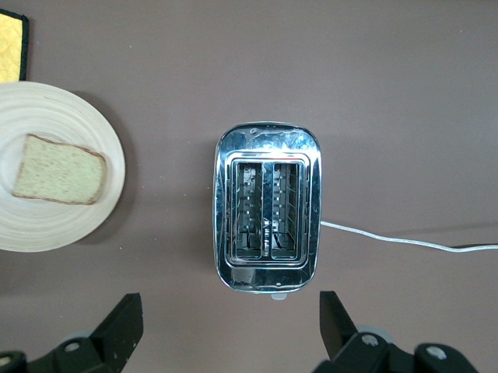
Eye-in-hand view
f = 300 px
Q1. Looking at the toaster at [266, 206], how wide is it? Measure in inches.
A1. The physical width of the toaster at [266, 206] comes out to 6.1 inches.

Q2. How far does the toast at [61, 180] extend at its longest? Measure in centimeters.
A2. The physical length of the toast at [61, 180] comes to roughly 16.3 centimeters.

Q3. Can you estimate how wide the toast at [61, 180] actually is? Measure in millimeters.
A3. To grasp the toast at [61, 180], the gripper must open about 113 millimeters.

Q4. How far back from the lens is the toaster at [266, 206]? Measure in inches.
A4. The distance from the camera to the toaster at [266, 206] is 17.1 inches.

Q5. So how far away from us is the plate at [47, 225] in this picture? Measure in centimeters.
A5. The estimated depth of the plate at [47, 225] from the camera is 59.1 centimeters.

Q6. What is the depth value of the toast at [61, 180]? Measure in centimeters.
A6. From where the picture was taken, the toast at [61, 180] is about 58.5 centimeters away.

